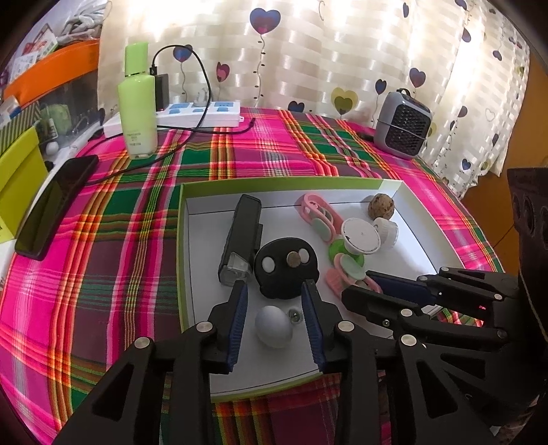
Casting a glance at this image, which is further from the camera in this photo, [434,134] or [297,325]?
[434,134]

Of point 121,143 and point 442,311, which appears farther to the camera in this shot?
point 121,143

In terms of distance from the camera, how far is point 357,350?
0.061m

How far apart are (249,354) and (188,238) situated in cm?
9.7

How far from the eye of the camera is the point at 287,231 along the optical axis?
7.11 inches

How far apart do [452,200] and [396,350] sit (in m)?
0.415

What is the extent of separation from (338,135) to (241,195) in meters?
0.303

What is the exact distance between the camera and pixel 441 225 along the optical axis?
0.239 meters

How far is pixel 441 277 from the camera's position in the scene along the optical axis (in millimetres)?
112

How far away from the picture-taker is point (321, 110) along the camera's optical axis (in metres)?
0.465

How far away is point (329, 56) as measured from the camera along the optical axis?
35.2cm

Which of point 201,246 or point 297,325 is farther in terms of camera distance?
point 201,246

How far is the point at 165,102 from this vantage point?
0.919 ft

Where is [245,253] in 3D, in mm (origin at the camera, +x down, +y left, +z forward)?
(13, 17, 129)

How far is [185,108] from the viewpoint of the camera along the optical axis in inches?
11.55

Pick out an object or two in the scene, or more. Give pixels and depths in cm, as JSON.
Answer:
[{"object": "pale egg", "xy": [273, 326], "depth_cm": 10.5}, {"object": "grey fan heater", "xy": [400, 125], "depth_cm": 31.1}, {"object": "white-topped green spool", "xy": [359, 236], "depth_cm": 14.7}, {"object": "walnut", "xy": [381, 205], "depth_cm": 19.5}, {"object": "power strip", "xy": [191, 114], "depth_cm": 27.7}, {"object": "green bottle", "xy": [138, 102], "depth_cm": 17.0}]

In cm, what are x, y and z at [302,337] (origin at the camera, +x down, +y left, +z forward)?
(6.8, -1.9, 12.5)

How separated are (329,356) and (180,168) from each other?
231 mm
